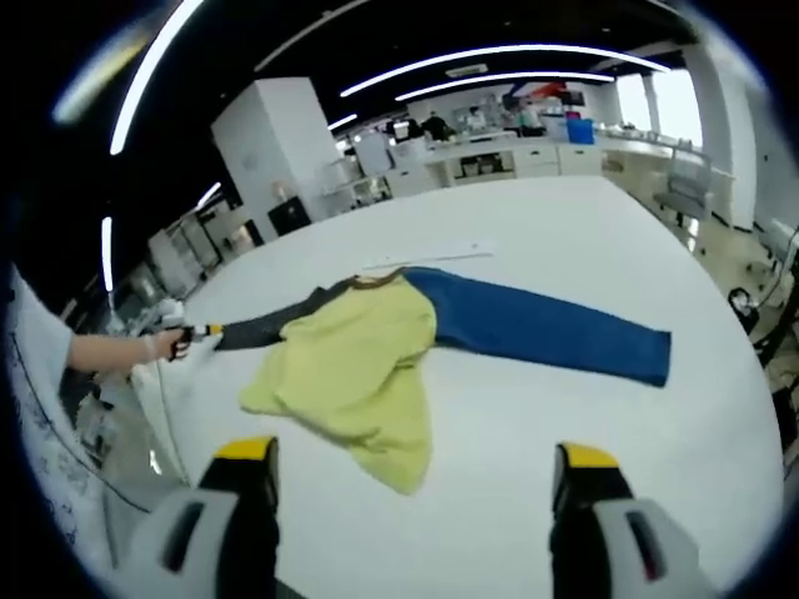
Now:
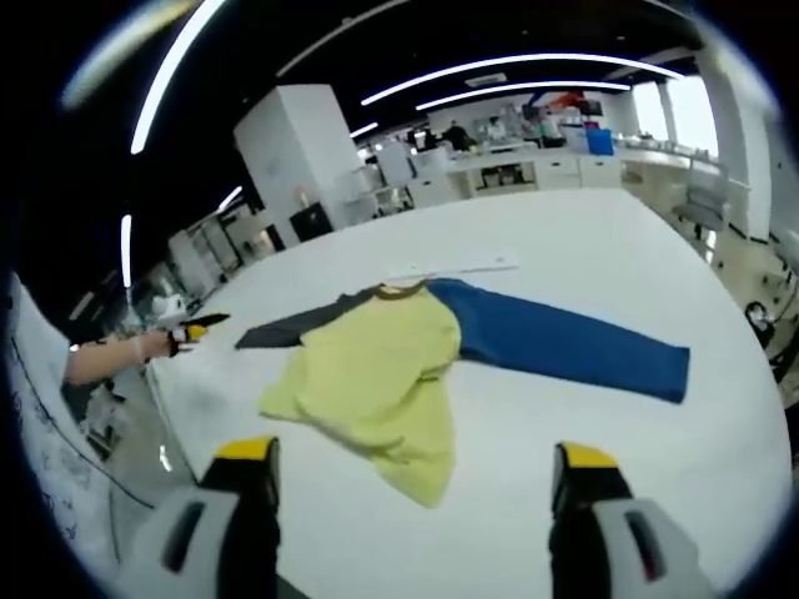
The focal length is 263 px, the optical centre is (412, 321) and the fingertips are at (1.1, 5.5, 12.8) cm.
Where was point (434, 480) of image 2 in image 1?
[412, 469]
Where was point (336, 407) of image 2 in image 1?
[315, 399]
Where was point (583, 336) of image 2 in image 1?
[562, 321]
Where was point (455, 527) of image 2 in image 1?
[435, 515]
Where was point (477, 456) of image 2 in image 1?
[455, 443]
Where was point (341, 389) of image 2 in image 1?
[319, 381]
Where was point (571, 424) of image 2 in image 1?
[551, 411]
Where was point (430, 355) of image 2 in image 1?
[406, 343]
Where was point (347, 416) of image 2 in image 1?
[325, 407]
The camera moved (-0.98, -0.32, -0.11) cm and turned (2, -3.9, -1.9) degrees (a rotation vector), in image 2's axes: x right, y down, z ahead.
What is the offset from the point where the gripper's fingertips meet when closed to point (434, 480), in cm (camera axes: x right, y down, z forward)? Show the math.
In image 1: (412, 469)
Lens distortion: too large to triangulate
Depth ≈ 21.4 cm
Right of the camera ≈ 2.0 cm
Down from the camera ≈ 15.0 cm
Offset = (right, down, depth) - fingertips = (2.0, 15.0, 21.4) - (1.1, 5.5, 12.8) = (0.9, 9.5, 8.6) cm
Between the fingers? no
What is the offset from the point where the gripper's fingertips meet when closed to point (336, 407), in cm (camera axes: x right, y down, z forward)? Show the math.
In image 1: (315, 399)
Lens distortion: small
Corrected for the turn = (315, 399) rotated by (-2, 3.9, 1.9) degrees = (331, 404)
Shift in x = 331 - 336 = -5 px, too small to triangulate
Depth ≈ 30.2 cm
Right of the camera ≈ -9.4 cm
Down from the camera ≈ 10.6 cm
Offset = (right, down, depth) - fingertips = (-9.4, 10.6, 30.2) - (1.1, 5.5, 12.8) = (-10.5, 5.1, 17.4) cm
Between the fingers? no
